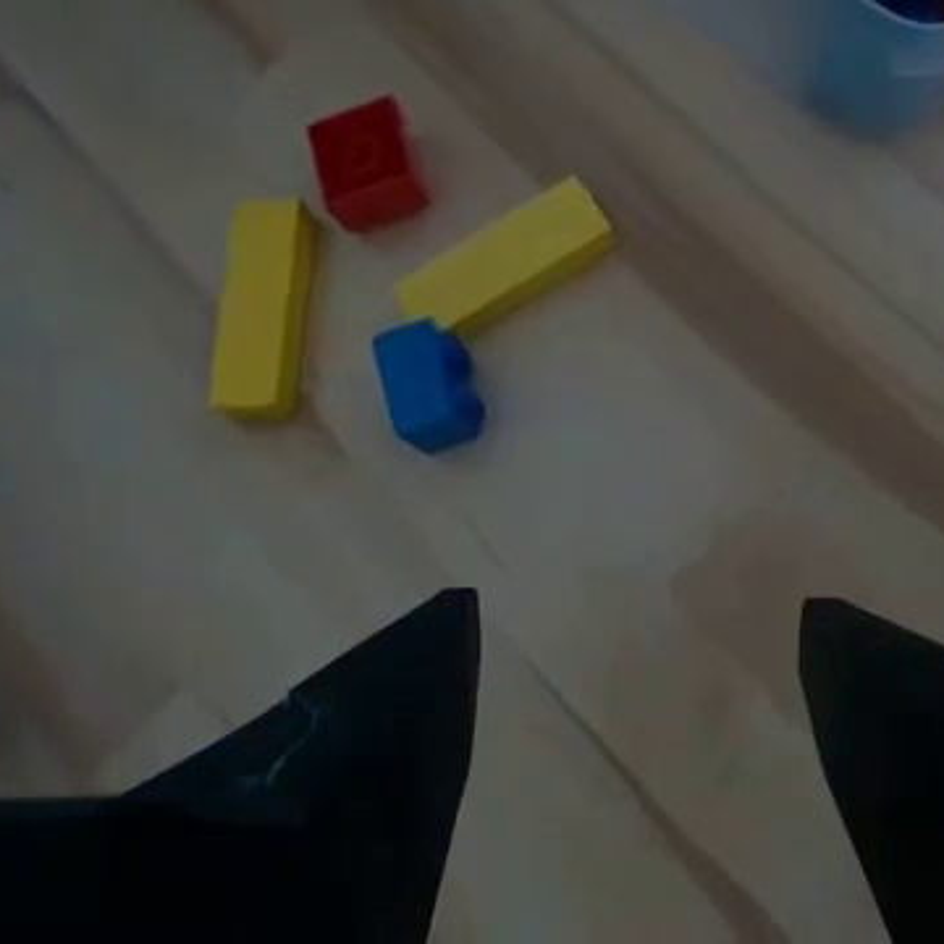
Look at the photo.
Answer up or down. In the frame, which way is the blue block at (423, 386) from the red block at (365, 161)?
down
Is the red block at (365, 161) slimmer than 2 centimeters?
nope
